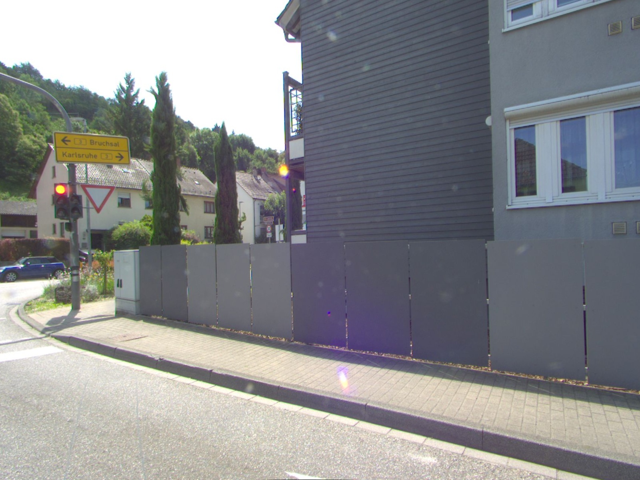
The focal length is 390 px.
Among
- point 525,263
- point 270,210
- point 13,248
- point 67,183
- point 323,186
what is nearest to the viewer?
point 525,263

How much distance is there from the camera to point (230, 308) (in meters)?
6.66

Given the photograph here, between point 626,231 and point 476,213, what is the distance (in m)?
2.47

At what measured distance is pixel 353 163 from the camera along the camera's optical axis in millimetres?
8957

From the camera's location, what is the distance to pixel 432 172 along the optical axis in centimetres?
799

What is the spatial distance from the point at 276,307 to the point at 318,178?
4.26m

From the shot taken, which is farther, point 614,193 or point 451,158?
point 451,158

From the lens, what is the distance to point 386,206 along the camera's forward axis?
8.52 meters

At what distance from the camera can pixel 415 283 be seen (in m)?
4.92

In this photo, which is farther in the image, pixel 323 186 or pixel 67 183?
pixel 67 183

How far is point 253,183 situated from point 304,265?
5132 centimetres

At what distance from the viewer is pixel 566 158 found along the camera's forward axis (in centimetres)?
607

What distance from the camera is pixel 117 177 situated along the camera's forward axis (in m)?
37.5

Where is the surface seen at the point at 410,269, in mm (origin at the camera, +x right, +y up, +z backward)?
(1111, -357, -4879)

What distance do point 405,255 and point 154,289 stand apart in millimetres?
5483

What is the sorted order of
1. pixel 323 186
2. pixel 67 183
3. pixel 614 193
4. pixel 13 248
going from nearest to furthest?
pixel 614 193
pixel 323 186
pixel 13 248
pixel 67 183

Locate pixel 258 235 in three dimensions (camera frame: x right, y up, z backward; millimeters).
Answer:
(-8200, 570, -51626)

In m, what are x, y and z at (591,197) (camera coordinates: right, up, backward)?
(3.84, 0.57, -5.70)

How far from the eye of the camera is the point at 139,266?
8.50m

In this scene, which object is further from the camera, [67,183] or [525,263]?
[67,183]

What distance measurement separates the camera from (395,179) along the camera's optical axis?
8400mm

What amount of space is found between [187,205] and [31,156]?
7530 centimetres

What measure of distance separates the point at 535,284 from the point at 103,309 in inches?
377
